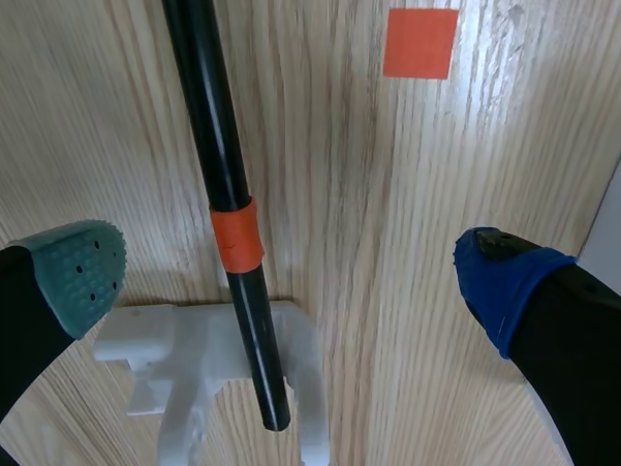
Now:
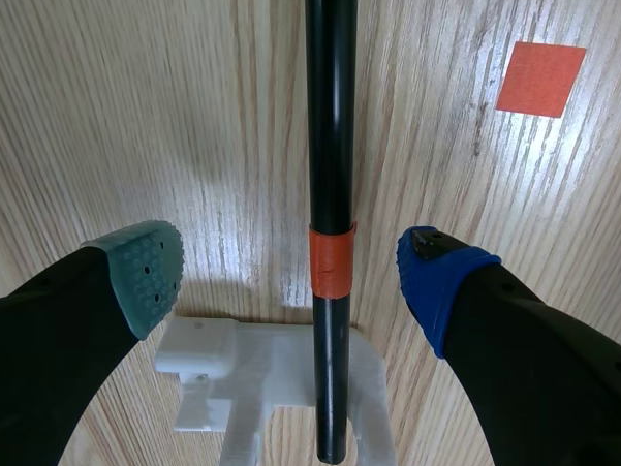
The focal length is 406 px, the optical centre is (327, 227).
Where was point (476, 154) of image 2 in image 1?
[374, 120]
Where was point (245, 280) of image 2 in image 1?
[175, 265]
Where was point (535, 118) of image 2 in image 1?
[424, 81]
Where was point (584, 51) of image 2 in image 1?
[457, 12]
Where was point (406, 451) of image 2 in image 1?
[366, 413]
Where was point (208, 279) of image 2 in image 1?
[139, 268]
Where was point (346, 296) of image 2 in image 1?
[256, 269]
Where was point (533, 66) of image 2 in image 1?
[411, 31]
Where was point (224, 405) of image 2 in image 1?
[165, 386]
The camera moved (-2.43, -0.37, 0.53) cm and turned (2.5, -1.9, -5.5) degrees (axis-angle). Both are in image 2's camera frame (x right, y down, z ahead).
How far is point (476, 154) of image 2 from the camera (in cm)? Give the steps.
In image 1: (374, 120)
Lens distortion: small
Without the rotation = (374, 120) rotated by (-2.5, 1.9, 5.5) degrees = (396, 144)
Disparity in x = 396 - 476 = -80 px
Pixels from centre = 396 - 327 = 69 px
Depth = (focal length * move right - pixels from centre * move ahead) / disparity = (406 * (-2.43) - 69 * 0.53) / (-80) = (-986.58 - 36.57) / (-80) = -1023.15 / (-80) = 12.8 cm
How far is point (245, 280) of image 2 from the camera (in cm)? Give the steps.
In image 1: (175, 265)
Lens distortion: small
Without the rotation = (175, 265) rotated by (-2.5, 1.9, 5.5) degrees = (186, 268)
Disparity in x = 186 - 245 = -59 px
Pixels from centre = 186 - 327 = -141 px
Depth = (focal length * move right - pixels from centre * move ahead) / disparity = (406 * (-2.43) - (-141) * 0.53) / (-59) = (-986.58 - (-74.73)) / (-59) = -911.85 / (-59) = 15.5 cm
